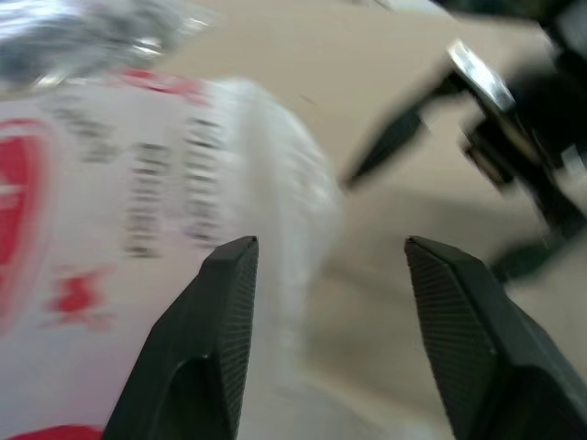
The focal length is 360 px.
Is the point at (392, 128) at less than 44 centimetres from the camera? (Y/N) Y
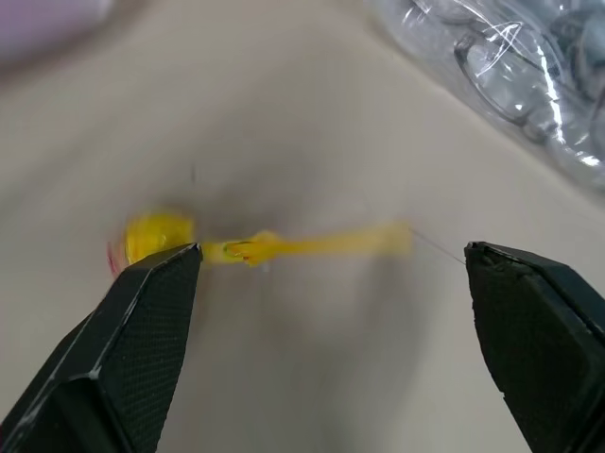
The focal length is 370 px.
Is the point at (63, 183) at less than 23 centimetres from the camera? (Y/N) Y
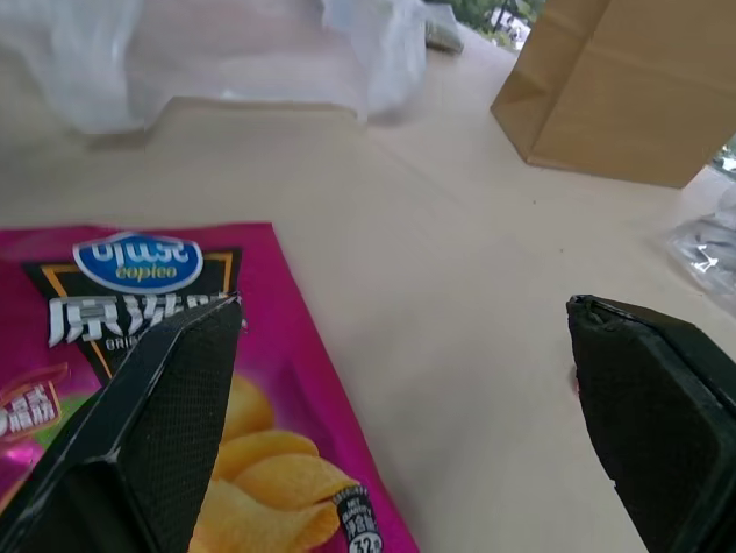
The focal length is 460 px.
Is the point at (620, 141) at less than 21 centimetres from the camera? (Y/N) N
